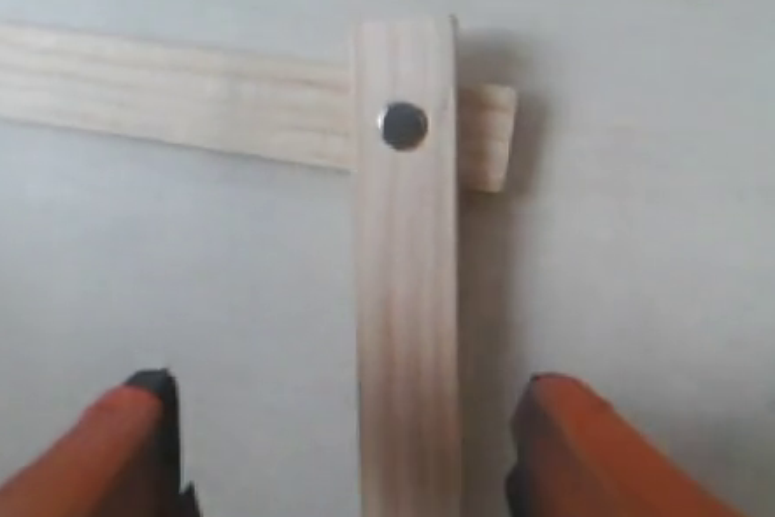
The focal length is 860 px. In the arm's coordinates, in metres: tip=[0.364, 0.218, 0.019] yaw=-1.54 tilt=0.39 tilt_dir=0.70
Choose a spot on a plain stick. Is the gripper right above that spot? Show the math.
Plain stick: at (153, 95)
Where the gripper would land: (388, 393)
Offset right in the image ≈ -0.046 m
Offset up in the image ≈ 0.049 m
Image right, in the arm's axes = (cos(yaw), sin(yaw)) = (cos(-1.54), sin(-1.54)) = (0.031, -1.000)
Image up, in the arm's axes = (-sin(yaw), cos(yaw)) = (1.000, 0.031)
Move = offset right * image right + offset up * image up = -0.046 * (0.031, -1.000) + 0.049 * (1.000, 0.031) = (0.048, 0.048) m
Target = tip + move = (0.364, 0.218) + (0.048, 0.048) = (0.412, 0.266) m
Distance to move = sqrt(0.048^2 + 0.048^2) = 0.068 m
Lined up (within 0.02 m)? 0.068 >= 0.02, so no
